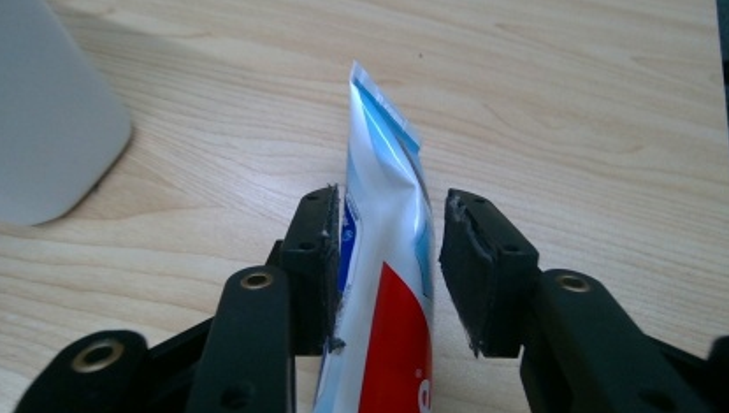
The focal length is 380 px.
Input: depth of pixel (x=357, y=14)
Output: It's roughly 224 millimeters from the lens.
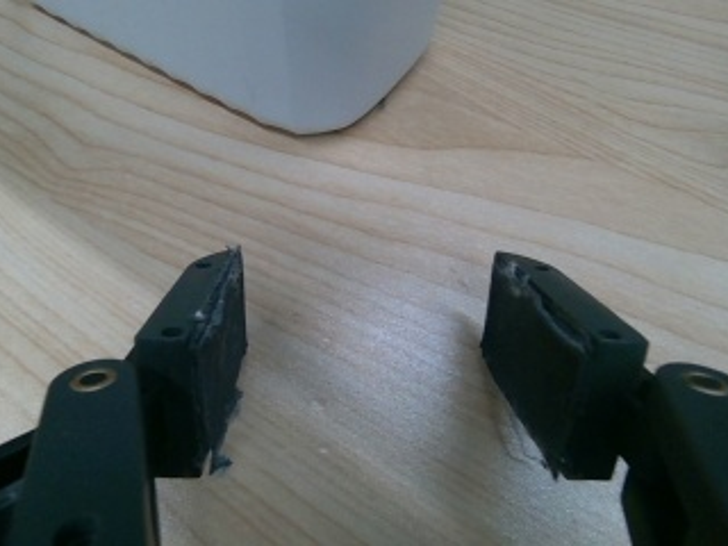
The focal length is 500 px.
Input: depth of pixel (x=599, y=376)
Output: It's roughly 69 millimeters from the lens.
